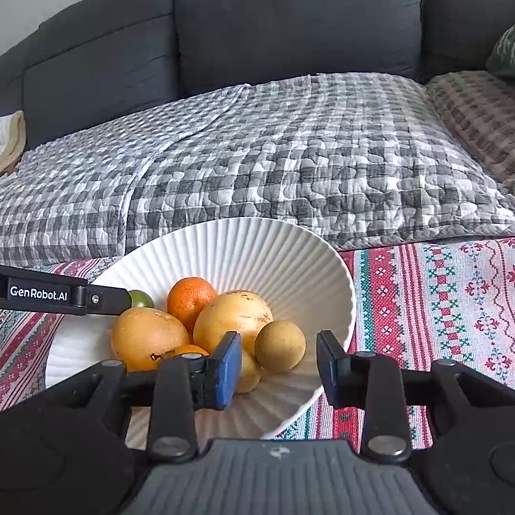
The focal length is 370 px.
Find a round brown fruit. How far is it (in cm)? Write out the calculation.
Position in the image: (279, 345)
Opposite edges: (258, 363), (301, 330)
Size in the image = √((301 - 258)² + (363 - 330)²) = 54 px
Real size ≈ 2.9 cm
Distance from the camera = focal length · real size / size in the image = 370 · 2.9 / 54 = 19.9 cm
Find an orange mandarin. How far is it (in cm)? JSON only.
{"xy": [190, 297], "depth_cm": 23.5}
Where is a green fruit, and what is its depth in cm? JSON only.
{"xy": [141, 298], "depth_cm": 22.8}
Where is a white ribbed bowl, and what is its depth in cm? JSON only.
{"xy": [231, 245], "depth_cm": 28.1}
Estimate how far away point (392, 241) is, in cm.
26.2
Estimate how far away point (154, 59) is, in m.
0.762
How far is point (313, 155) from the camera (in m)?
0.324
